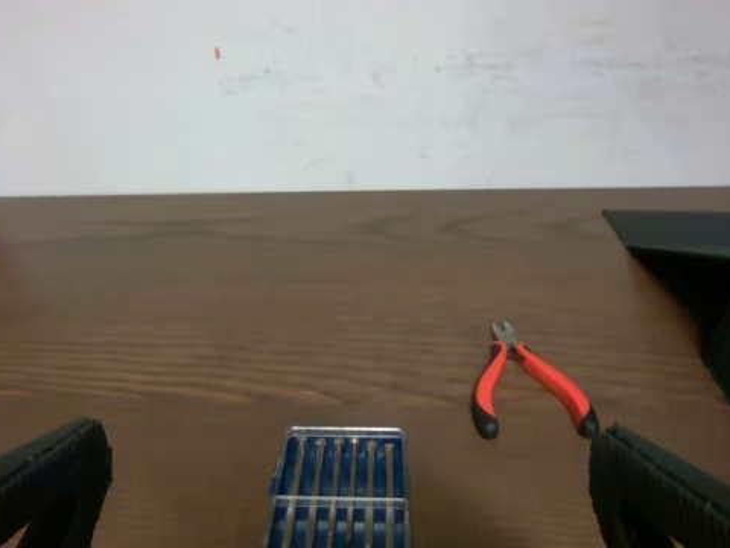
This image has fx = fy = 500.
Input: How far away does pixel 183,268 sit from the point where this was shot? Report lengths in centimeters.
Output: 48.1 cm
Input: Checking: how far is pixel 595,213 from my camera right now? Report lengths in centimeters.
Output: 54.0 cm
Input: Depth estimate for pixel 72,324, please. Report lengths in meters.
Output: 0.409 m
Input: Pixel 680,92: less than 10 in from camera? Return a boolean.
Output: False
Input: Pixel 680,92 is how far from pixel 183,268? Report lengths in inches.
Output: 21.8 in
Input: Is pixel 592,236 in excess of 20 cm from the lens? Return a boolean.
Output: True
